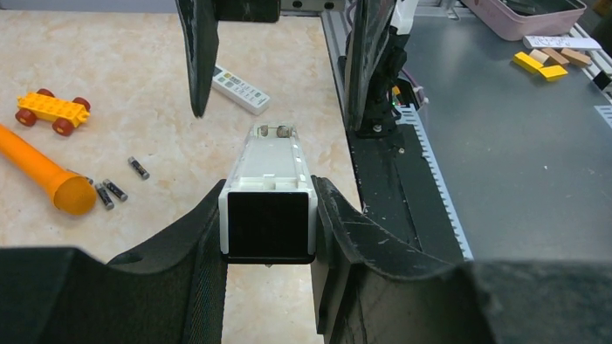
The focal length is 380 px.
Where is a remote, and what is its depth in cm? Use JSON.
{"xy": [270, 164], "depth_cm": 13.8}
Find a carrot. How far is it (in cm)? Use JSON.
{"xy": [30, 158], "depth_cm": 50.3}
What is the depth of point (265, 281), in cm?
45.4
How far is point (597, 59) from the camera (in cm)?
75.8
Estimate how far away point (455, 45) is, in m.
0.782
